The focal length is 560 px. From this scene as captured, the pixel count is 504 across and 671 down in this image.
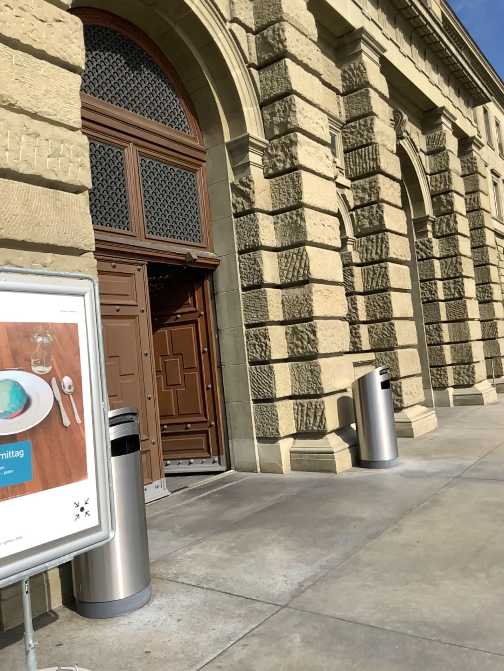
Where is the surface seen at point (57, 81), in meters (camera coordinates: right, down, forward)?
(-1.53, -1.96, 4.41)

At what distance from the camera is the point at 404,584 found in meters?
3.50

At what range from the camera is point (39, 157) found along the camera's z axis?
4160 millimetres

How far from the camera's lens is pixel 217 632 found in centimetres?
307

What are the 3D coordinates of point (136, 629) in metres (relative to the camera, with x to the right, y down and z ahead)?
(-0.65, 1.70, 3.15)

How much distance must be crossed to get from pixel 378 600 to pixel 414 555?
2.08ft

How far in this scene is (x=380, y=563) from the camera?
12.6 ft

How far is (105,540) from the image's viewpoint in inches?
115

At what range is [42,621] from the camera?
3.34 meters

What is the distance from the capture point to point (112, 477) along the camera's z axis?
2963 mm

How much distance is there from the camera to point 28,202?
4.05 m

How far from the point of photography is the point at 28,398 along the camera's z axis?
260 cm

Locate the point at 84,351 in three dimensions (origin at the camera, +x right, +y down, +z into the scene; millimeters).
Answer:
(-864, 119, 2885)

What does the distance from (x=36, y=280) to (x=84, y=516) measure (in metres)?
1.21
